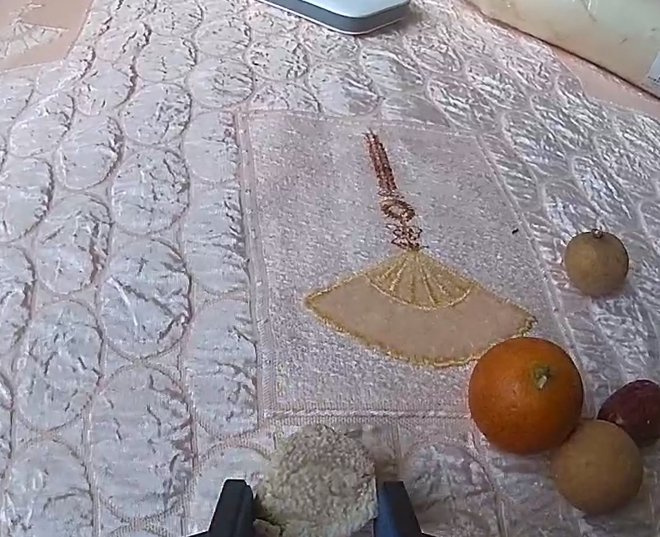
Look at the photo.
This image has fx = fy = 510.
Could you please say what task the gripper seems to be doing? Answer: Picking up or placing a rough beige chunk.
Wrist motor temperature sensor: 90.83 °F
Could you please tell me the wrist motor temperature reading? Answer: 90.83 °F
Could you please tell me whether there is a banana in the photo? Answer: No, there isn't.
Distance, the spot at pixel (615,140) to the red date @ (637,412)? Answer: About 172 mm.
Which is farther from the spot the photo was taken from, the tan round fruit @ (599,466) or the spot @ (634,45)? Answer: The spot @ (634,45) sits farther back.
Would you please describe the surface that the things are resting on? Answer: They are resting on a shiny, pale pink quilted fabric with a stitched circle pattern and a fan design.
